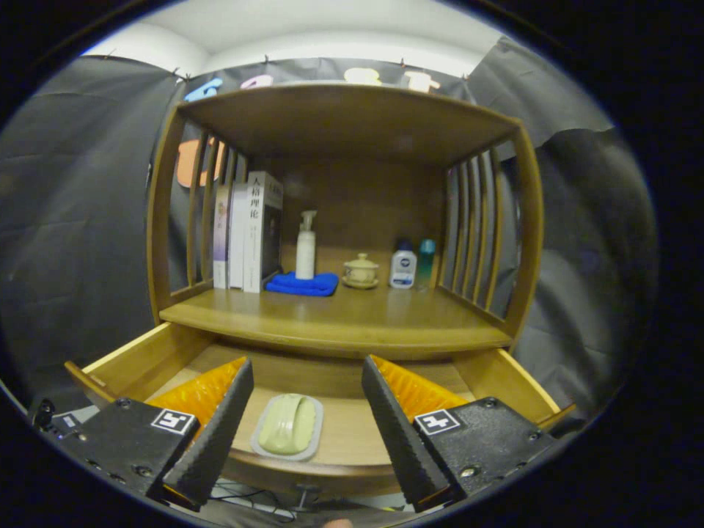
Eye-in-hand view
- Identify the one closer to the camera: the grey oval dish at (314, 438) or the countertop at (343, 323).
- The grey oval dish is the nearer one.
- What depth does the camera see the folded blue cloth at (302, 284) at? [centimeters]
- Somewhere near 45.9 centimeters.
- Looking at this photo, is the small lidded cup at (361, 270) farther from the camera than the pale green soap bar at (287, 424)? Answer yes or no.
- Yes.
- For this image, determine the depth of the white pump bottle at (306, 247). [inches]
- The camera is 21.5 inches from the white pump bottle at (306, 247).
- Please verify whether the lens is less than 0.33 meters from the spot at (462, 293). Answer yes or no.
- No.
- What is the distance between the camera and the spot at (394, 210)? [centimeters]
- 58.6 centimeters, roughly.
